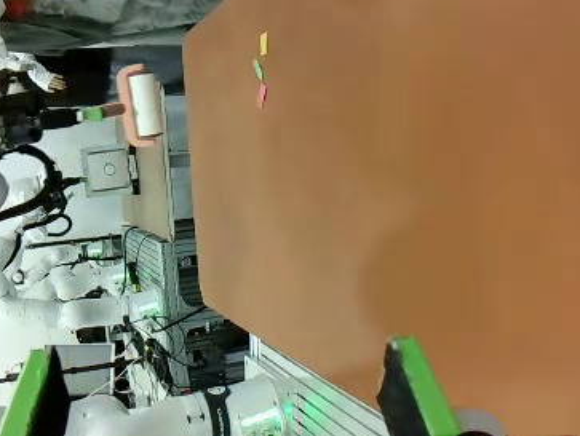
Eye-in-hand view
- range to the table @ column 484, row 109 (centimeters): 47.7
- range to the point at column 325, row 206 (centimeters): 77.0
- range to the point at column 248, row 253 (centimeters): 106.4
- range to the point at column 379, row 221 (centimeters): 65.0
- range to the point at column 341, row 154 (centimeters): 71.8
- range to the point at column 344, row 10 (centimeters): 67.5
